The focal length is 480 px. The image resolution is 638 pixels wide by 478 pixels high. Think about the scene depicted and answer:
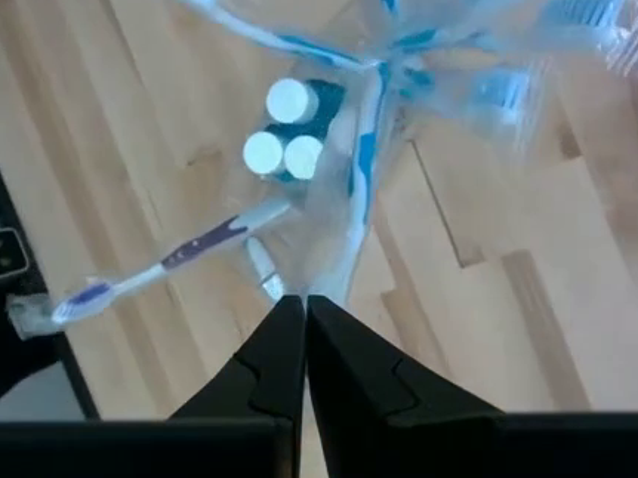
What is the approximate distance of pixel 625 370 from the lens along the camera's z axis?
31.8 cm

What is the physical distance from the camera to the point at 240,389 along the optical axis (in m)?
0.064

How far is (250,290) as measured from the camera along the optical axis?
38.0cm

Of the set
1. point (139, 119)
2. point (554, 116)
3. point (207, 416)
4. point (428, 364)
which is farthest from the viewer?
point (139, 119)

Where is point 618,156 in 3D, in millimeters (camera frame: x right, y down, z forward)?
(173, -48, 300)

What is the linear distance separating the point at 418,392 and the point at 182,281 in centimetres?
35.7

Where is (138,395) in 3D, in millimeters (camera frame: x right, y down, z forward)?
(-168, 146, 431)

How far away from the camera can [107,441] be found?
3.2 centimetres

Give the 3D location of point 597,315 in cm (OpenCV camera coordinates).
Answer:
(17.1, 4.8, 31.7)

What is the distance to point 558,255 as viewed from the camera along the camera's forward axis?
1.040ft

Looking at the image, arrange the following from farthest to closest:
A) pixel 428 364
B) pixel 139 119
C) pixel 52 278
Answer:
pixel 52 278 → pixel 139 119 → pixel 428 364

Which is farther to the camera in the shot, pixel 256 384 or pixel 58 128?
pixel 58 128

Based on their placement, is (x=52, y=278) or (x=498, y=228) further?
(x=52, y=278)

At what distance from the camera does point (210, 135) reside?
36.8 centimetres

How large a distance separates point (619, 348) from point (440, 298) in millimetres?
109

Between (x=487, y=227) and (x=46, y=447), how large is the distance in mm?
321

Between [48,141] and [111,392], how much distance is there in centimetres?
24.2

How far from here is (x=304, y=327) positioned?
88 mm

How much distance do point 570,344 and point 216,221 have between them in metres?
0.260

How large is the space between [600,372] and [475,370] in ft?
0.239

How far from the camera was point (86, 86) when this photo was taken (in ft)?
1.285

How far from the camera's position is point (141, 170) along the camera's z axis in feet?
1.281

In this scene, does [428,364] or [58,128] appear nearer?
[428,364]
